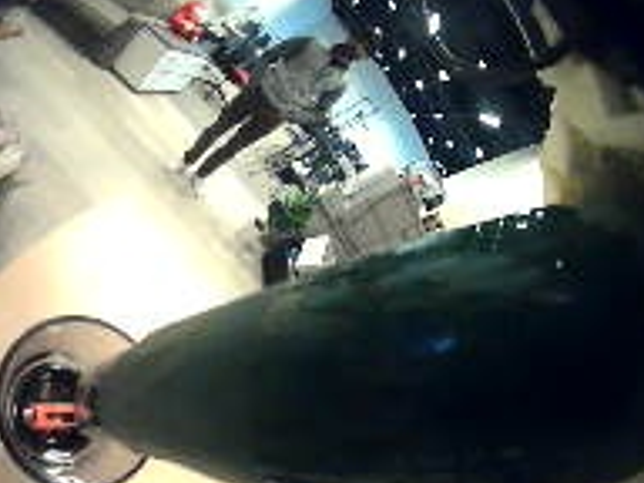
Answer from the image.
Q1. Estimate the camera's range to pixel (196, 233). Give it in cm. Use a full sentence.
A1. From the lens, pixel (196, 233) is about 171 cm away.

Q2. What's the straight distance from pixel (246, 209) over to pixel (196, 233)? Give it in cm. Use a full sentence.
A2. Taking depth into account, pixel (246, 209) and pixel (196, 233) are 90 cm apart.

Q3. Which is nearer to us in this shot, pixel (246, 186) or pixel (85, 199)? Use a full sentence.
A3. From the camera's viewpoint, the closer of pixel (246, 186) and pixel (85, 199) is pixel (85, 199).

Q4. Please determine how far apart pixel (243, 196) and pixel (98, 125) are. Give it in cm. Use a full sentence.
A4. Pixel (98, 125) lies at a distance from pixel (243, 196) of about 153 cm.

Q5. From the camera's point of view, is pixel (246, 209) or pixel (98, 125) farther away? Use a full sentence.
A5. In terms of distance to the camera, between pixel (98, 125) and pixel (246, 209) the larger belongs to pixel (246, 209).

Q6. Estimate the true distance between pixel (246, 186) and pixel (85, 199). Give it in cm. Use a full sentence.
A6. Going straight from pixel (246, 186) to pixel (85, 199) covers 188 cm.

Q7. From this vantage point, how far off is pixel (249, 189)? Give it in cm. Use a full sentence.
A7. From the lens, pixel (249, 189) is about 288 cm away.

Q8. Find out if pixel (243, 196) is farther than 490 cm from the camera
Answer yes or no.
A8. no

